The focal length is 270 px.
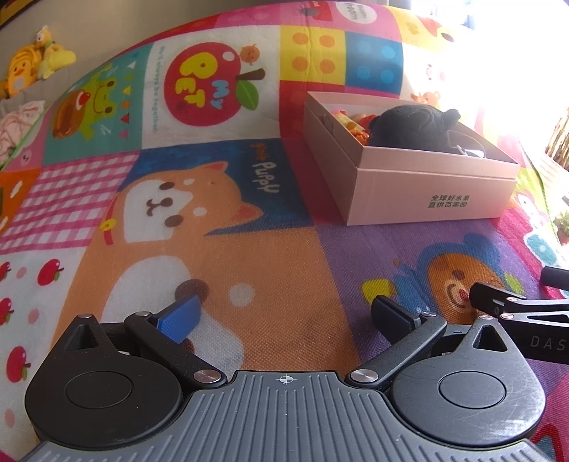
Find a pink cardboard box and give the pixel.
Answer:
(430, 194)

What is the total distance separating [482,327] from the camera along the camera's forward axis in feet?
0.24

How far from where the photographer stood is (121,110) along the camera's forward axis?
0.30 meters

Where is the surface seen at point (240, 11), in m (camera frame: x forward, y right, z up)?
(0.313, -0.072, 0.361)

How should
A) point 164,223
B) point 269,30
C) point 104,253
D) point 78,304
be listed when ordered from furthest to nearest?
point 269,30 > point 164,223 > point 104,253 > point 78,304

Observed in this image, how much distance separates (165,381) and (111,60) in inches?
19.14

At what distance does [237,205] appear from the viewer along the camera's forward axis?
22.9 centimetres

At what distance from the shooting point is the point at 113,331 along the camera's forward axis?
8.1 cm

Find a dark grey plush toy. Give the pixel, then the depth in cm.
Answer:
(409,124), 19.6 cm

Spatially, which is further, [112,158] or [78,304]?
[112,158]

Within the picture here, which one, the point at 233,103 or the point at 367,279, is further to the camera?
the point at 233,103

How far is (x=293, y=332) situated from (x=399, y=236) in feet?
0.39

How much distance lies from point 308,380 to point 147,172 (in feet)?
0.97

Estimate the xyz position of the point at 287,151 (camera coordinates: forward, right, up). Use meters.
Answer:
(0.316, 0.003, 0.103)

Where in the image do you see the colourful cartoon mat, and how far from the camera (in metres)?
(249, 231), 0.204 metres

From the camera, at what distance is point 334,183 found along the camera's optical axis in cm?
23.2

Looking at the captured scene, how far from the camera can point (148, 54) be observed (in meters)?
0.29

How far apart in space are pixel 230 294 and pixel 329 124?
16.7 cm

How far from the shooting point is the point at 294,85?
336mm

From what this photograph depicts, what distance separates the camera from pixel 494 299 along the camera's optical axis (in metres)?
0.11
